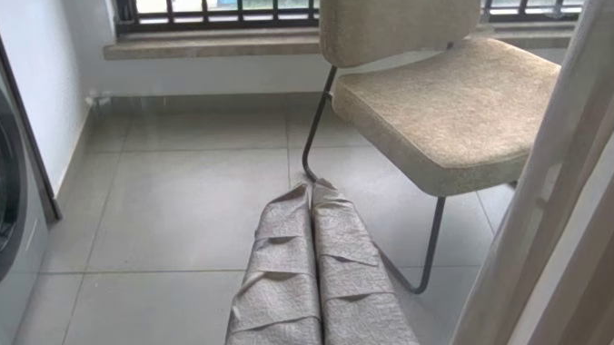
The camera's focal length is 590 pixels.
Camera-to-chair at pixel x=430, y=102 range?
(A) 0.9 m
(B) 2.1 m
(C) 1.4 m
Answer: (C)
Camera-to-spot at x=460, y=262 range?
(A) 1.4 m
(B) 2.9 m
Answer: (A)
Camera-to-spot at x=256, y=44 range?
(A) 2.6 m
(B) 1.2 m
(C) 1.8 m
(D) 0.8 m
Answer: (C)
